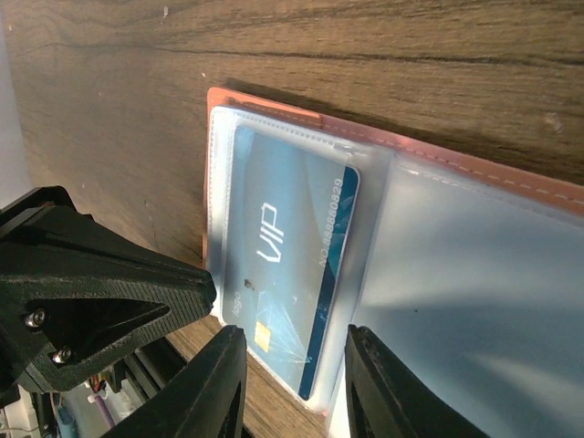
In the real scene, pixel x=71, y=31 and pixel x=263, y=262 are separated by 25.9cm, point to point.
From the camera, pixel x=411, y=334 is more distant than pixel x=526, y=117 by 2.0cm.
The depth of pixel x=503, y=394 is 7.9cm.
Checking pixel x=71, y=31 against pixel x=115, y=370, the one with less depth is pixel x=71, y=31.
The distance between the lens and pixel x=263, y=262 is 12.7cm.
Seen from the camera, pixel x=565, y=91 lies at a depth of 6.7cm.
